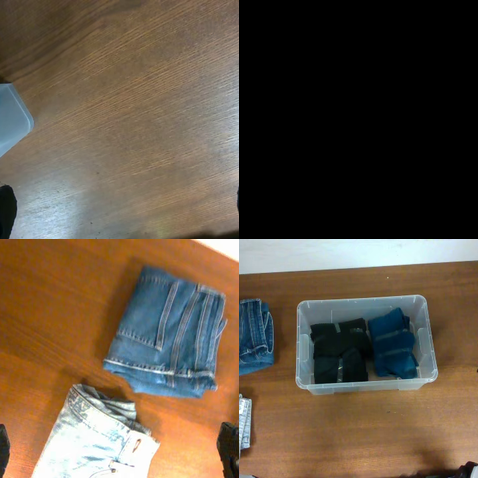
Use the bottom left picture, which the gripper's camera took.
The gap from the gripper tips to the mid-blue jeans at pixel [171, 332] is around 363 millimeters.
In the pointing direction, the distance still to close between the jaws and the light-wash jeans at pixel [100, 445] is 210 millimeters.
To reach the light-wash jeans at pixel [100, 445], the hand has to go left.
